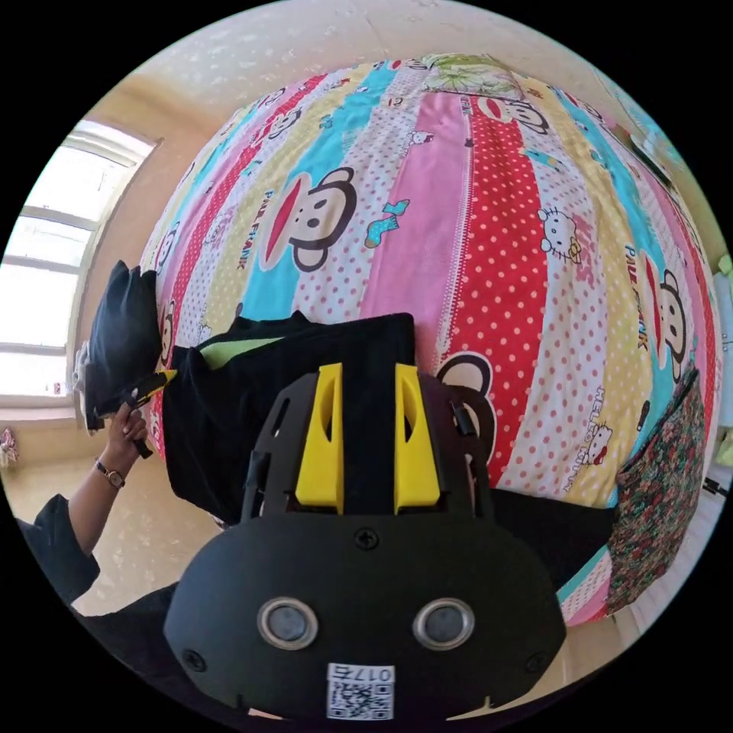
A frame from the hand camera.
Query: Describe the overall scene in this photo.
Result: A fisheye view shows a bed covered in a colourful striped fabric with cartoon monkeys and cats, with dark cloth lying on it. A black gripper with yellow jaws is in the foreground, and a person's hand holds another black and yellow tool at the left. Daylight comes in through a window in a pale-walled room.
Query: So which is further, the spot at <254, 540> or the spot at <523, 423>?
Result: spot at <523, 423>
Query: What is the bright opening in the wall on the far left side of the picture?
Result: A window
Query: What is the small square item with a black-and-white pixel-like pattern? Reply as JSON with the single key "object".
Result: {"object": "QR code label"}
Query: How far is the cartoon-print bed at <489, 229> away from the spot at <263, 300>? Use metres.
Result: 0.323
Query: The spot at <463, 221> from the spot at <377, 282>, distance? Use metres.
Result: 0.135
